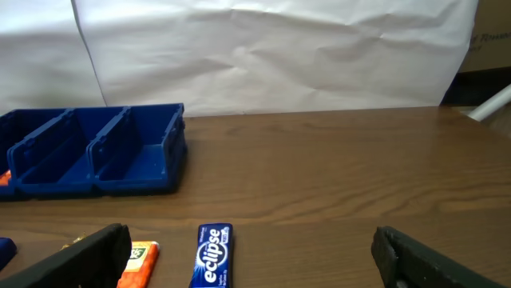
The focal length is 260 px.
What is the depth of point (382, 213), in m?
0.341
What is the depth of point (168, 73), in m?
0.562
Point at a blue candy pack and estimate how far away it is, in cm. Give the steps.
Position in the image: (211, 256)
Endpoints: (196, 255), (230, 255)
Apparent size = 230 - 196 = 34 px
True size: about 3.4 cm
Distance from the camera = focal length * true size / apparent size = 260 * 3.4 / 34 = 26.0 cm
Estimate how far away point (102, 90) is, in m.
0.569
